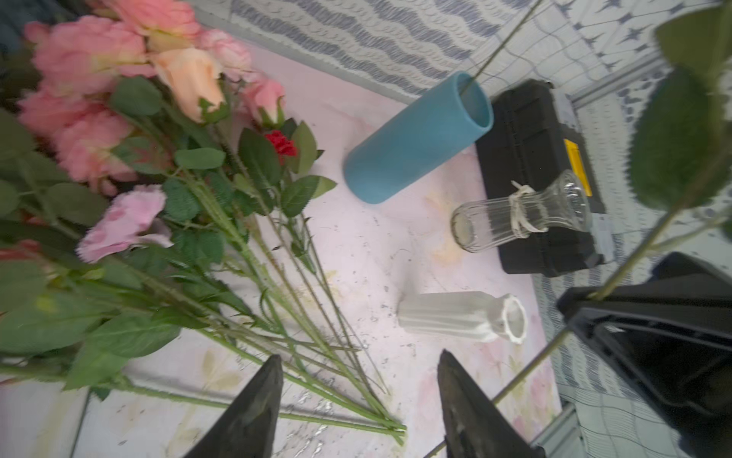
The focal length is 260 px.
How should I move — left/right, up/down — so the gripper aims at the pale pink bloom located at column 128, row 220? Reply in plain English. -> 17 cm to the left and 0 cm up, then it's aligned.
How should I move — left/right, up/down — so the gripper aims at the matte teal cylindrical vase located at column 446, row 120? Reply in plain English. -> 9 cm to the right and 6 cm up, then it's aligned.
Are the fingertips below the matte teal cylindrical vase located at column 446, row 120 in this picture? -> Yes.
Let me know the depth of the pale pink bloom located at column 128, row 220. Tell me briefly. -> Approximately 19 cm.
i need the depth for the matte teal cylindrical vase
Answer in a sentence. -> Its depth is about 28 cm.
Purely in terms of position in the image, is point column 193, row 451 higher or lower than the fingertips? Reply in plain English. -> Point column 193, row 451 is lower in the image.
